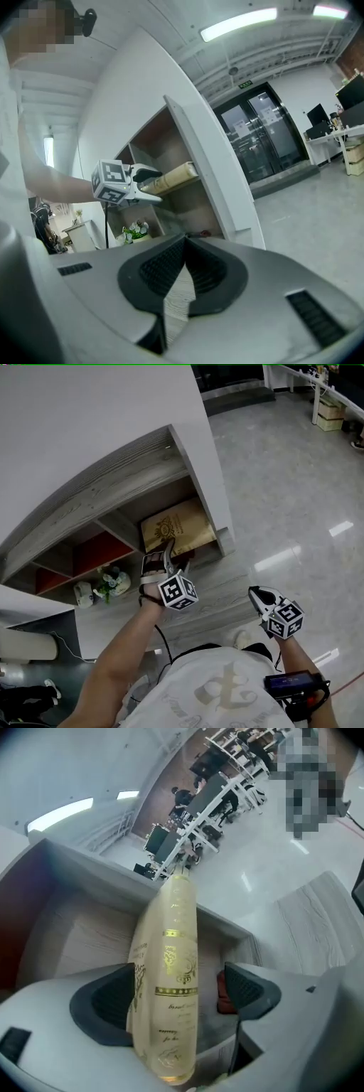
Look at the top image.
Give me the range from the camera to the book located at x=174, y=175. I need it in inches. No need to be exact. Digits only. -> 12
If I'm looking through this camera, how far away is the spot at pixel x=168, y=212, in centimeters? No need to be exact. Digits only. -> 51
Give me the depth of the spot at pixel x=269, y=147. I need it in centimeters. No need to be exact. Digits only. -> 224
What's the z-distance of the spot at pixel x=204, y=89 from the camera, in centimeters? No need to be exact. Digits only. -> 195
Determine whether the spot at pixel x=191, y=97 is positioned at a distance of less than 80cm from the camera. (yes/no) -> yes
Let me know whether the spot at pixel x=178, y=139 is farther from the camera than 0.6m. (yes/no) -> no
